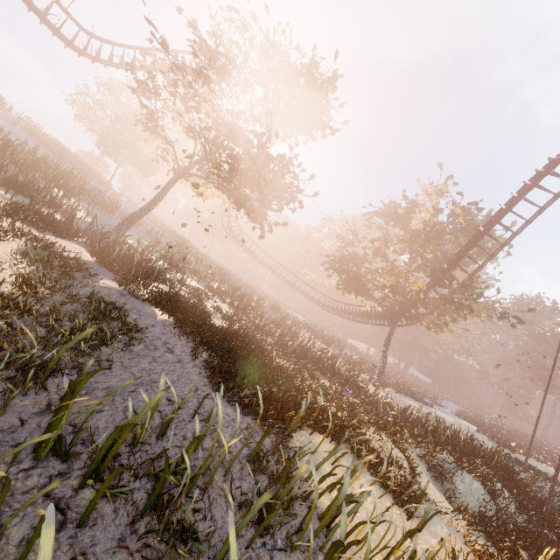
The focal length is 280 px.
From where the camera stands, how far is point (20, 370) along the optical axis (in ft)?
12.3

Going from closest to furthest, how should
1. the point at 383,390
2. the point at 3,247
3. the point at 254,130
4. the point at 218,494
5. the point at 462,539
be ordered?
the point at 218,494
the point at 3,247
the point at 462,539
the point at 254,130
the point at 383,390

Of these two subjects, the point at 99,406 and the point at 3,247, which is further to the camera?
the point at 3,247

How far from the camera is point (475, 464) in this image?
13.2 metres

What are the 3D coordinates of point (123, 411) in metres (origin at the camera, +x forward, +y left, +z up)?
(4.19, 2.34, -1.97)

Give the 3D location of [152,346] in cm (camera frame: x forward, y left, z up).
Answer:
(702, 319, -166)

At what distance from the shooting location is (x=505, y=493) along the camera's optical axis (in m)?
12.5

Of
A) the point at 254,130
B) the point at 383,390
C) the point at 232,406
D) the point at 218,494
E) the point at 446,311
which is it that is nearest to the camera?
the point at 218,494

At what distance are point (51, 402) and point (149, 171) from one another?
4502cm

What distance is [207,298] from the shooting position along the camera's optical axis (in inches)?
711

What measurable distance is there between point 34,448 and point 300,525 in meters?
3.42

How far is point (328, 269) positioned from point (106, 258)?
1973cm

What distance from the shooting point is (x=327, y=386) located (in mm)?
16719

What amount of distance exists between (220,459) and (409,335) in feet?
239

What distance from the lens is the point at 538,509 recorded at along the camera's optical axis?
41.7 ft

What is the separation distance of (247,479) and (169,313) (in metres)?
6.76

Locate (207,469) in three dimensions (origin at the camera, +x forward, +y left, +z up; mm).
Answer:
(3891, 1003, -2632)

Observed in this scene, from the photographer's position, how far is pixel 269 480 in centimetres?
453

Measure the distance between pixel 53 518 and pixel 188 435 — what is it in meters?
3.22

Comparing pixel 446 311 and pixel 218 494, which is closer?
pixel 218 494

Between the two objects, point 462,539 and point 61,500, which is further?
point 462,539

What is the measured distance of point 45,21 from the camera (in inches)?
731

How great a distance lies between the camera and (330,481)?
20.7 feet
